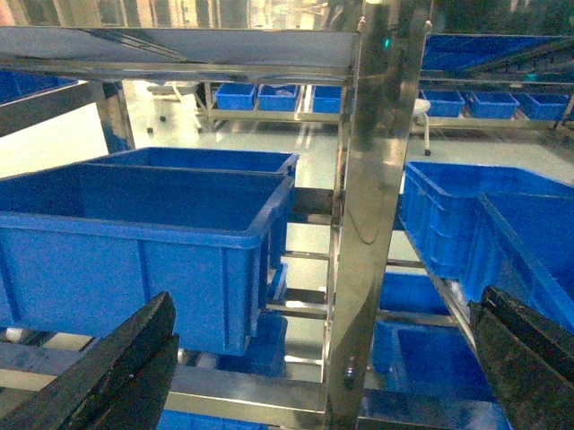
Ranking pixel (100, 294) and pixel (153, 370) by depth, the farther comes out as pixel (100, 294).
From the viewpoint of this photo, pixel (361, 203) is 0.265 metres away.
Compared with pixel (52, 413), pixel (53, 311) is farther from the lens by 0.412 metres.
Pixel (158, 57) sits 0.444 metres from the camera.
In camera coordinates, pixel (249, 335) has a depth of 0.474 metres.
